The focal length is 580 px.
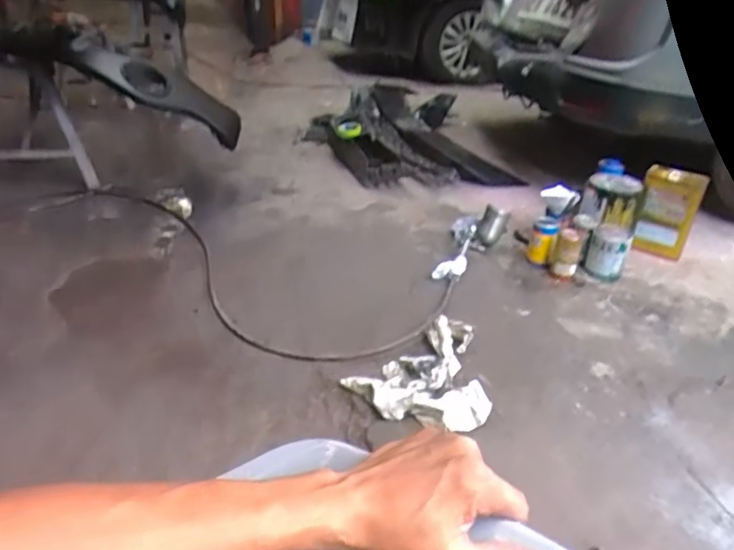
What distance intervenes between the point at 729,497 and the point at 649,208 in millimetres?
992

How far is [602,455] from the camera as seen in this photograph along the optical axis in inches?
41.48

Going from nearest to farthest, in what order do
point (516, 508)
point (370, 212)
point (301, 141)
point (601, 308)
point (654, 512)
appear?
point (516, 508)
point (654, 512)
point (601, 308)
point (370, 212)
point (301, 141)

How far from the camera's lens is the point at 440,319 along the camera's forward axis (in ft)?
4.459

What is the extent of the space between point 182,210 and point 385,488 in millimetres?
1879

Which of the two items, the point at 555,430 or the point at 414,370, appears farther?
the point at 414,370

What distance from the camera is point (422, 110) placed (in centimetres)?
280.9

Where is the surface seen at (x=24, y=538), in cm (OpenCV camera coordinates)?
(-17.7, 13.6, 30.0)

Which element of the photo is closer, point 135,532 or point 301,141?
point 135,532

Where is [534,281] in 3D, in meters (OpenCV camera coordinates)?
(0.456, 0.017, 1.575)

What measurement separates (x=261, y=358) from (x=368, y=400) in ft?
0.920

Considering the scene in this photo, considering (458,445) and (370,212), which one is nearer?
(458,445)

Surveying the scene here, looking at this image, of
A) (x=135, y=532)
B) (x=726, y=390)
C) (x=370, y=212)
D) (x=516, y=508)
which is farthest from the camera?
(x=370, y=212)

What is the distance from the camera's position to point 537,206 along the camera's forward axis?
1987 mm

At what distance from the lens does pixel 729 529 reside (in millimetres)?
943

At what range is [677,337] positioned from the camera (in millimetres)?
1385

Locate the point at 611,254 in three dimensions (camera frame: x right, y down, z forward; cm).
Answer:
(67.0, -5.6, 159.0)

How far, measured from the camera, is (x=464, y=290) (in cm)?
152.0

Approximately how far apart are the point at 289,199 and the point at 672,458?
139.8cm

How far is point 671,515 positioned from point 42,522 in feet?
3.180

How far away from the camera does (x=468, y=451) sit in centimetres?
37.1

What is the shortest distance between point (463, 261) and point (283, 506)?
132.0 cm

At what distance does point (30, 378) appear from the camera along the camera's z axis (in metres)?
1.290
